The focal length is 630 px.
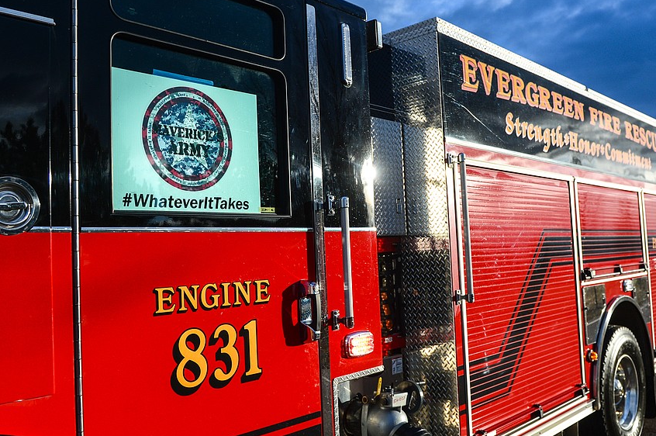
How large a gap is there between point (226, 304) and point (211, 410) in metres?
0.36

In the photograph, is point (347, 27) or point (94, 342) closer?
point (94, 342)

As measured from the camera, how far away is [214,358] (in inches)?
87.3

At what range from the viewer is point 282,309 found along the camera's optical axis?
8.04 ft

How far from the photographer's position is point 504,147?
3.95 metres

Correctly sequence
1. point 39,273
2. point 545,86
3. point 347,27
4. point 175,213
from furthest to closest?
point 545,86, point 347,27, point 175,213, point 39,273

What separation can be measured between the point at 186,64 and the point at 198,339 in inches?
37.5

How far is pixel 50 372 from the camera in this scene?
6.03ft

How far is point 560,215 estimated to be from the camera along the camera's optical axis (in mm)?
4510

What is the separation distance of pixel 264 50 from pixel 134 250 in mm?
972

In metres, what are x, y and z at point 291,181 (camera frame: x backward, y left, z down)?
(-2.53, 0.15, -0.14)

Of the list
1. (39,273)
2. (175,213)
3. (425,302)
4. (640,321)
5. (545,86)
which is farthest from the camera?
(640,321)

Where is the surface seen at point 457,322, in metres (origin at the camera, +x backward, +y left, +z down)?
(-3.40, -0.70, 0.56)

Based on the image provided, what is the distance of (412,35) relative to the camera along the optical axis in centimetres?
356

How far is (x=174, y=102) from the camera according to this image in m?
2.20

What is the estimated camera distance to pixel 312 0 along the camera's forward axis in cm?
271

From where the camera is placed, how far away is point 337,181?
272cm

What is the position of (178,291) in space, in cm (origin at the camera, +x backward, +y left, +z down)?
(-214, 49, 24)

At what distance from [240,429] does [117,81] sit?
1.26m

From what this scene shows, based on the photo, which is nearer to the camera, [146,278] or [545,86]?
[146,278]

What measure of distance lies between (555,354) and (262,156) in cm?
287

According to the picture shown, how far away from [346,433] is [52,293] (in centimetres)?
142

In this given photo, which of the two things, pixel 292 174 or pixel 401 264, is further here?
pixel 401 264
